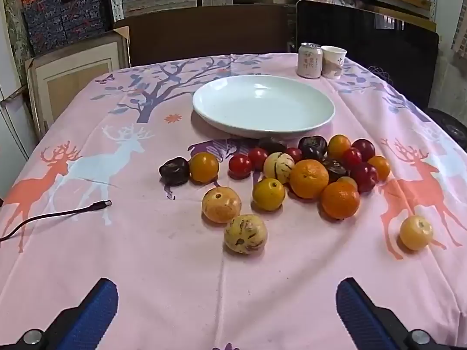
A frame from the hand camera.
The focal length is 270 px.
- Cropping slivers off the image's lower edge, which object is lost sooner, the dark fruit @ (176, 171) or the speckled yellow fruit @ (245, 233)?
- The speckled yellow fruit.
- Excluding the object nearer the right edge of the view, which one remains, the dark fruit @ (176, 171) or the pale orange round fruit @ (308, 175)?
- The dark fruit.
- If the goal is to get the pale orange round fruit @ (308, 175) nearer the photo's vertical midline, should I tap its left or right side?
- Right.
